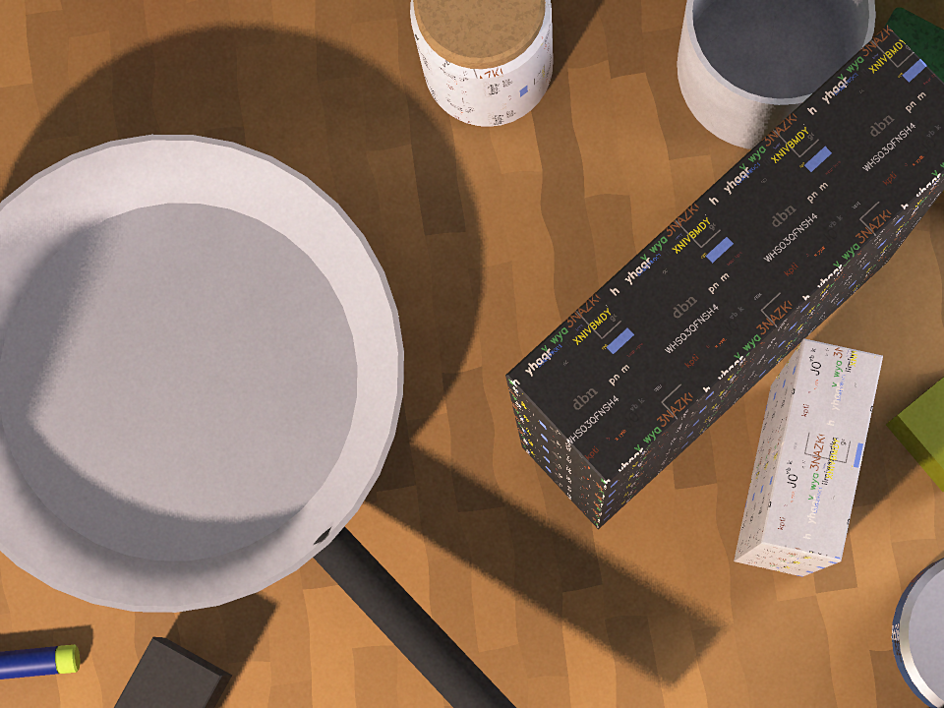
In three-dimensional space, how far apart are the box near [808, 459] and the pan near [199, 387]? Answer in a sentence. I get 34.2 centimetres.
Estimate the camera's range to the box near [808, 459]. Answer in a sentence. It's roughly 100.3 centimetres from the lens.
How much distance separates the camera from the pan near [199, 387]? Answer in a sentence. The depth is 118.7 centimetres.
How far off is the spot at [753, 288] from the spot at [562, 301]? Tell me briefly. 30.7 centimetres
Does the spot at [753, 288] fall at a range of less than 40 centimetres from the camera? no
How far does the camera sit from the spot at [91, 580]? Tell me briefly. Depth: 114.7 centimetres.
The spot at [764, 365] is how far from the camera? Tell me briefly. Roughly 107.8 centimetres from the viewpoint.
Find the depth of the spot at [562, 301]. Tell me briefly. Approximately 118.9 centimetres.
